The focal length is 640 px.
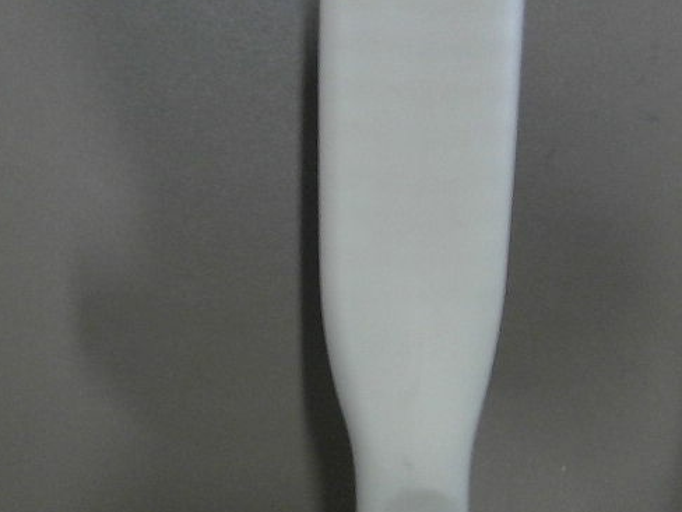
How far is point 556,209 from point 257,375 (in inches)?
4.27

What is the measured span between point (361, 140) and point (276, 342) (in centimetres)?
10.3

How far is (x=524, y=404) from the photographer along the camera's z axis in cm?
21.1

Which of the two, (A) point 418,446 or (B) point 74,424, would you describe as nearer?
(A) point 418,446

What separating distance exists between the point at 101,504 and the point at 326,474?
0.073 metres

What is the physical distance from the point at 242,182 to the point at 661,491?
0.573 feet

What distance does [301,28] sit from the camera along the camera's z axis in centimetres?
19.4

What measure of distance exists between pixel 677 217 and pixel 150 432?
0.599 feet

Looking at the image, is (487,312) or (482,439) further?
(482,439)

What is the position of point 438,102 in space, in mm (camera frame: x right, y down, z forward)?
(17, -27, 114)

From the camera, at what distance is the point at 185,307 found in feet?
0.659

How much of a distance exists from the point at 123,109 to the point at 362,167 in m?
0.107

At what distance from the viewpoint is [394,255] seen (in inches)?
4.59

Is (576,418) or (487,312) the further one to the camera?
(576,418)

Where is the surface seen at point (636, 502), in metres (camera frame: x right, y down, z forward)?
(0.101, 0.084, 0.218)

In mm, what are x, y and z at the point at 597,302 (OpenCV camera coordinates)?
(83, 15, 208)

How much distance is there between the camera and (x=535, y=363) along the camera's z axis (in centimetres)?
20.9

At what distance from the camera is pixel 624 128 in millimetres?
202

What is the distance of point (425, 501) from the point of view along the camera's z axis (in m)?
0.119

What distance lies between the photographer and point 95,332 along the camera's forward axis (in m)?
0.200

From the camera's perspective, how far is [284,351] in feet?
0.670
